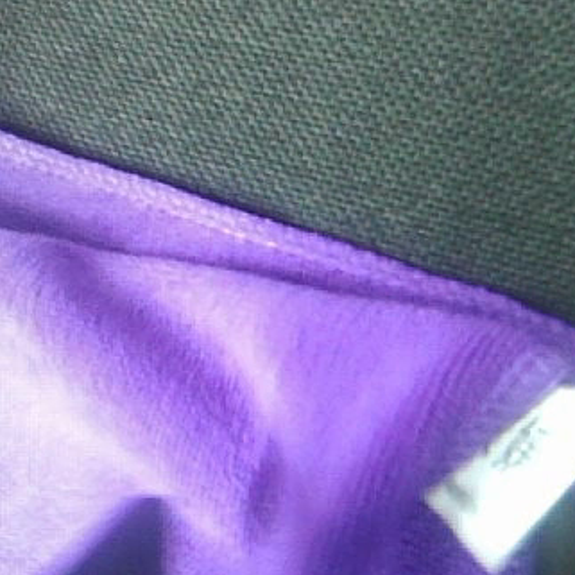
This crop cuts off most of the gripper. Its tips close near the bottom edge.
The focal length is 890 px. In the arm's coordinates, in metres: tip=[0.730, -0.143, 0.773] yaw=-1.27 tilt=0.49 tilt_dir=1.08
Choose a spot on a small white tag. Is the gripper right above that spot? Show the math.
Small white tag: at (468, 498)
Where the gripper would land: (356, 548)
Error right in the picture ≈ 0.015 m
Error up in the picture ≈ 0.008 m
Picture right, in the arm's axes = (cos(yaw), sin(yaw)) = (cos(-1.27), sin(-1.27)) = (0.296, -0.955)
Picture up, in the arm's axes = (-sin(yaw), cos(yaw)) = (0.955, 0.296)
Move = error right · picture right + error up · picture up = 0.015 · (0.296, -0.955) + 0.008 · (0.955, 0.296) = (0.012, -0.012) m
New position = tip + move = (0.730, -0.143) + (0.012, -0.012) = (0.742, -0.155) m
Distance to move = √(0.012² + (-0.012)²) = 0.017 m
Lined up (within 0.02 m)? 0.017 < 0.02, so yes
